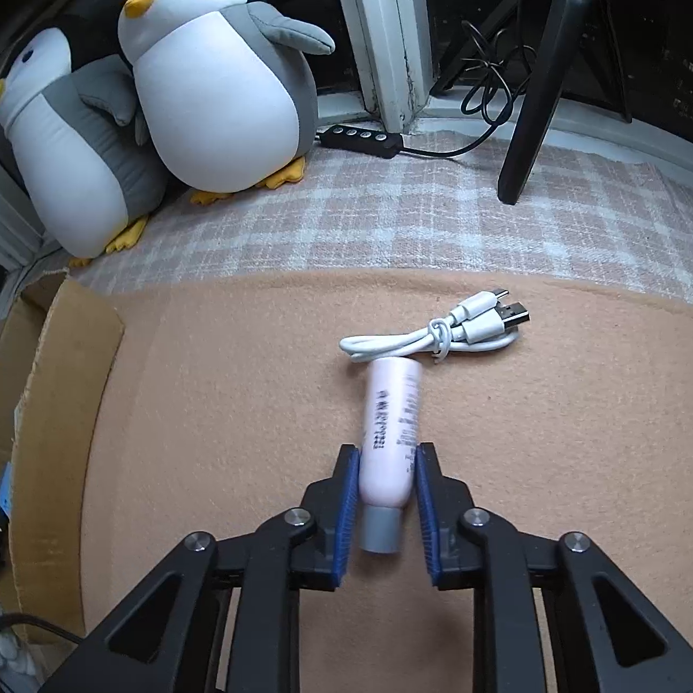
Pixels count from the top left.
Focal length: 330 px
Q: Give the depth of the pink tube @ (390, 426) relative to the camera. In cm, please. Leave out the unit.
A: 11.5
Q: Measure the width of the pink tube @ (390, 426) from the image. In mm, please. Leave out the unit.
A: 19
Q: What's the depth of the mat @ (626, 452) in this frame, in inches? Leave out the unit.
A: 4.5
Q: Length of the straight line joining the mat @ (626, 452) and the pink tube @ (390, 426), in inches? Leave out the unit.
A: 4.1
